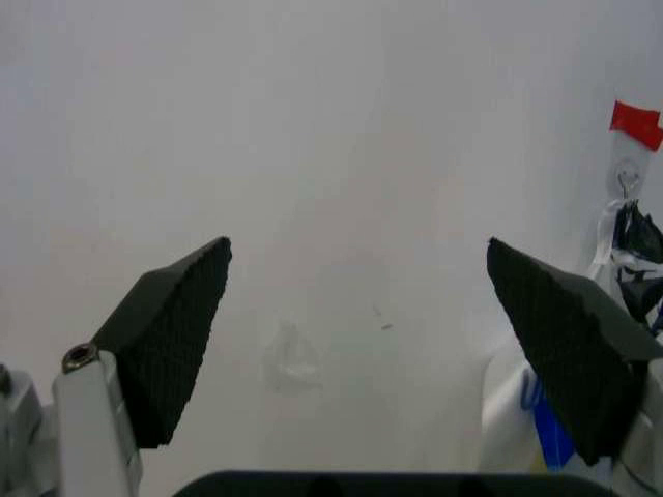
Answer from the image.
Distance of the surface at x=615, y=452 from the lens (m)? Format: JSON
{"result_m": 0.076}
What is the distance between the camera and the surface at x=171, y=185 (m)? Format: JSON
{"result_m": 0.418}
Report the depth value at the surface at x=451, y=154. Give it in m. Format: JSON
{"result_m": 0.401}
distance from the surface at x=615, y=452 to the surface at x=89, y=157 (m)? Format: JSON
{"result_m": 0.519}
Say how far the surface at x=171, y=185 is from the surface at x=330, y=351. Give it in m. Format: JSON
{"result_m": 0.253}
